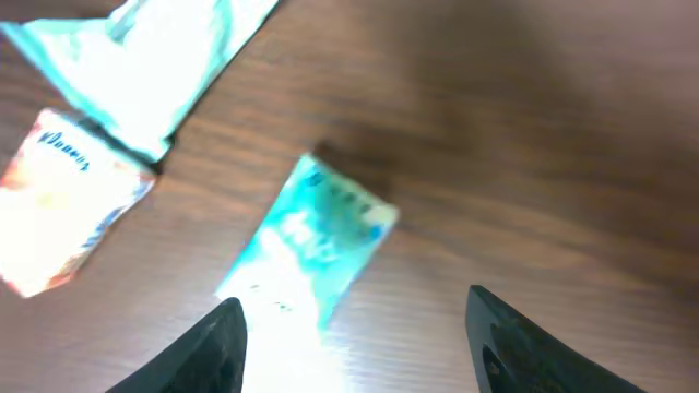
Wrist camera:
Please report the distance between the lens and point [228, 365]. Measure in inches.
3.3 inches

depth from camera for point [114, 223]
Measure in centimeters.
18.6 centimeters

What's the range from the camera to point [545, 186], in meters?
0.188 meters

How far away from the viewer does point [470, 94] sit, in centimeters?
19.3 centimeters

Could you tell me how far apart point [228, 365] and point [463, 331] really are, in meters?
0.134 meters

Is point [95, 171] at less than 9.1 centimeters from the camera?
no

